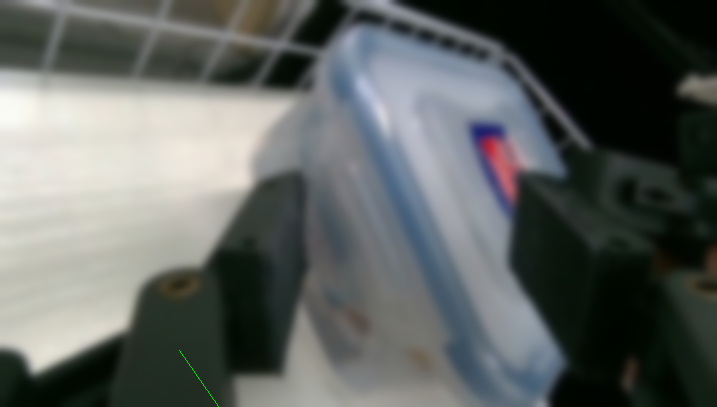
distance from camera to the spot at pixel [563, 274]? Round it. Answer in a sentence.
The scene depth at the spot at pixel [563, 274] is 3 inches.

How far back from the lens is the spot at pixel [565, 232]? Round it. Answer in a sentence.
From the lens, the spot at pixel [565, 232] is about 3 inches away.

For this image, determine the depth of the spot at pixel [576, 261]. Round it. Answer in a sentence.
From where the picture was taken, the spot at pixel [576, 261] is about 3 inches away.

